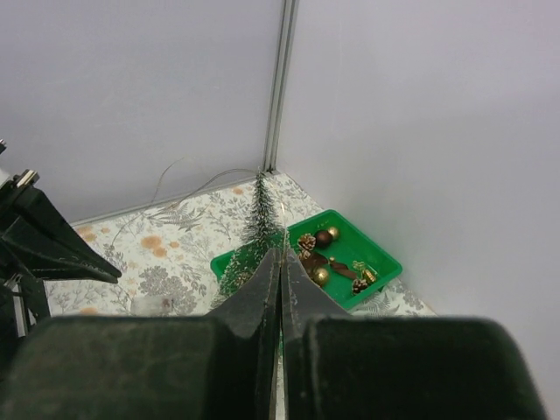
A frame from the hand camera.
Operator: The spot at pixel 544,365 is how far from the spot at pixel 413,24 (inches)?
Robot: 25.9 inches
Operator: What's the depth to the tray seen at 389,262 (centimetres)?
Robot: 80.3 centimetres
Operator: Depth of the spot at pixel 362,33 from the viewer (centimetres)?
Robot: 71.7 centimetres
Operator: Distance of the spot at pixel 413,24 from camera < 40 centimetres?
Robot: no
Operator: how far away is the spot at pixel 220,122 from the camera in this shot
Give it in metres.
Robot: 0.970 metres
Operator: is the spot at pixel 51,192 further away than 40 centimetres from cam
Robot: yes
